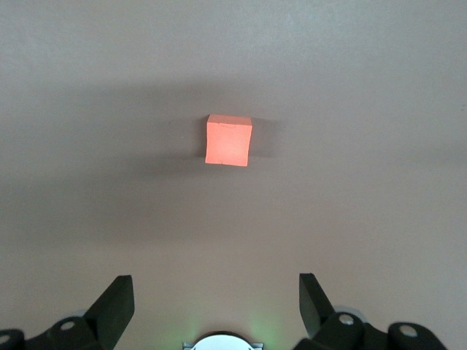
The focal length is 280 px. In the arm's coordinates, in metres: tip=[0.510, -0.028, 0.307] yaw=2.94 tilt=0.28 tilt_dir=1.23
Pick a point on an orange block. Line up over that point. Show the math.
Orange block: at (229, 131)
Spot straight below the gripper: (232, 149)
Error right in the picture ≈ -0.003 m
Error up in the picture ≈ 0.025 m
Picture right, in the arm's axes = (cos(yaw), sin(yaw)) = (cos(2.94), sin(2.94)) = (-0.980, 0.200)
Picture up, in the arm's axes = (-sin(yaw), cos(yaw)) = (-0.200, -0.980)
Move = error right * picture right + error up * picture up = -0.003 * (-0.980, 0.200) + 0.025 * (-0.200, -0.980) = (-0.002, -0.025) m
New position = tip + move = (0.510, -0.028) + (-0.002, -0.025) = (0.508, -0.053) m
Distance to move = sqrt((-0.002)^2 + (-0.025)^2) = 0.025 m
Lined up to begin with (within 0.02 m)? 0.025 >= 0.02, so no
